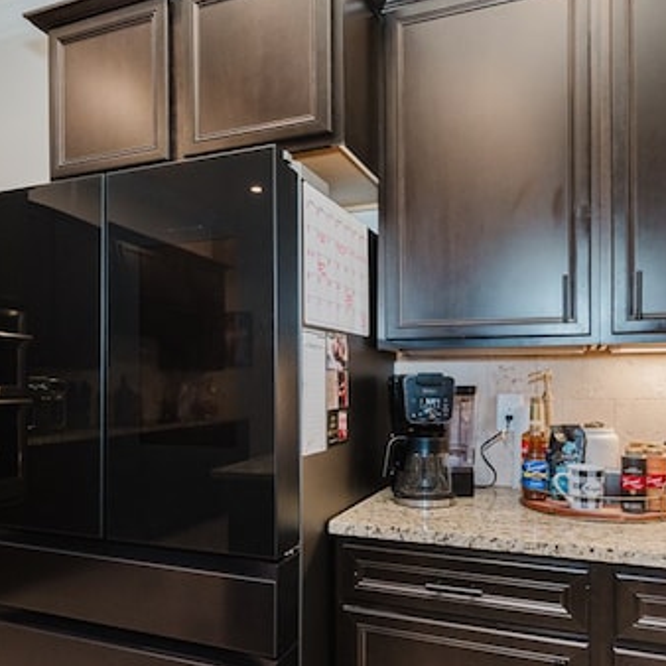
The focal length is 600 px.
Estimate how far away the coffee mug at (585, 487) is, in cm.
166.6
